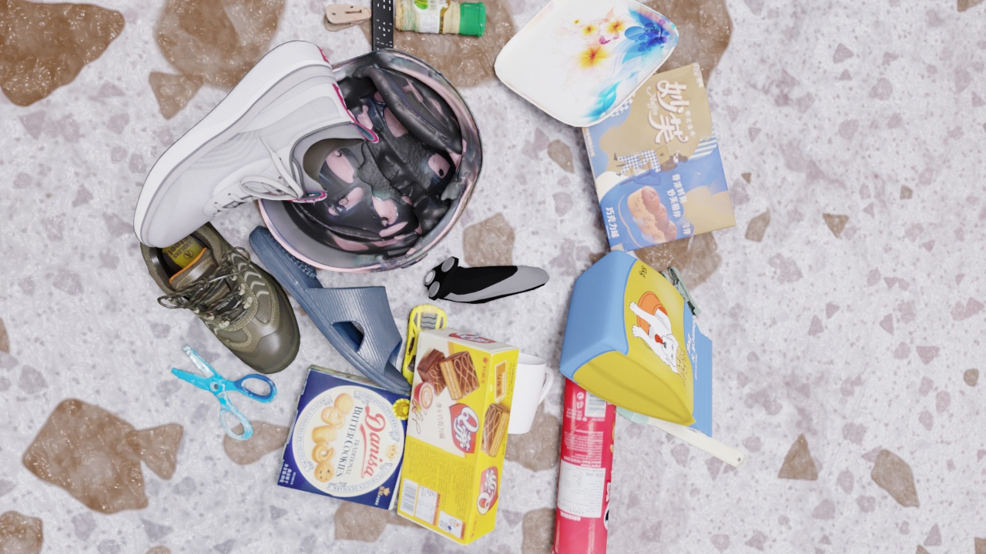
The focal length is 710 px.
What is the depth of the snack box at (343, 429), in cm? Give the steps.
Edges: (362, 378), (334, 498)
True size across the view: about 15.1 cm
Apparent size = sqrt((362 - 334)^2 + (498 - 378)^2) = 123 px
Distance = focal length * true size / apparent size = 710 * 15.1 / 123 = 87.2 cm
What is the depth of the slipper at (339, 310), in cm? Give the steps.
Edges: (259, 225), (408, 394)
True size across the view: about 26.5 cm
Apparent size = sqrt((408 - 259)^2 + (394 - 225)^2) = 225 px
Distance = focal length * true size / apparent size = 710 * 26.5 / 225 = 83.6 cm
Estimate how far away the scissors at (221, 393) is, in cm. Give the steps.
Edges: (182, 348), (274, 398)
True size across the view: about 12.4 cm
Apparent size = sqrt((274 - 182)^2 + (398 - 348)^2) = 105 px
Distance = focal length * true size / apparent size = 710 * 12.4 / 105 = 83.8 cm
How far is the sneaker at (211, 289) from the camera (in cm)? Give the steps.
Edges: (142, 244), (294, 360)
True size across the view: about 21.3 cm
Apparent size = sqrt((294 - 142)^2 + (360 - 244)^2) = 191 px
Distance = focal length * true size / apparent size = 710 * 21.3 / 191 = 79.2 cm
